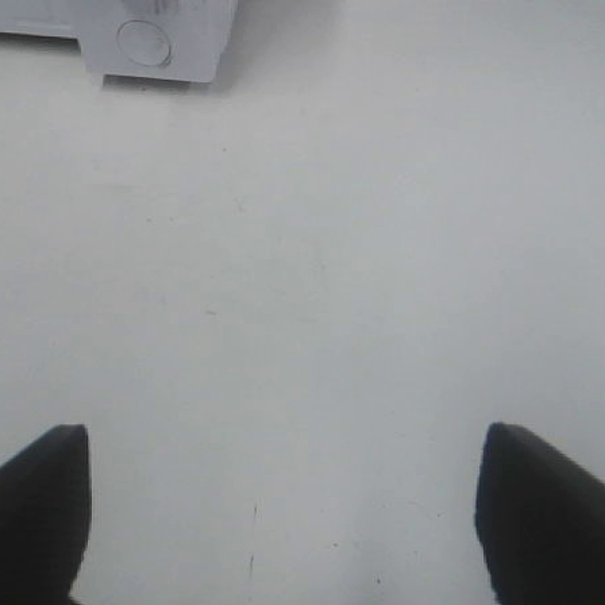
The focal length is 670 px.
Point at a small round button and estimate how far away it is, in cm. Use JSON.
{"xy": [143, 41], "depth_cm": 45.5}
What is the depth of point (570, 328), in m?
0.40
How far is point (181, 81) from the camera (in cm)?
50.6
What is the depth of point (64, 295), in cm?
40.8
